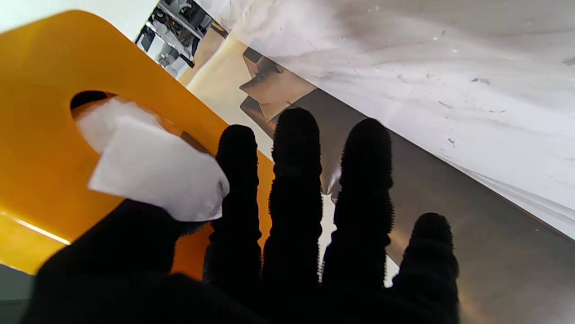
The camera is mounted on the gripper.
[INFO] pixel (278,35) distance from viewpoint: 43.5 cm
[INFO] pixel (505,41) depth: 13.2 cm
[INFO] pixel (190,39) z-depth: 276.1 cm
[INFO] camera-to-pixel (271,145) distance: 61.6 cm
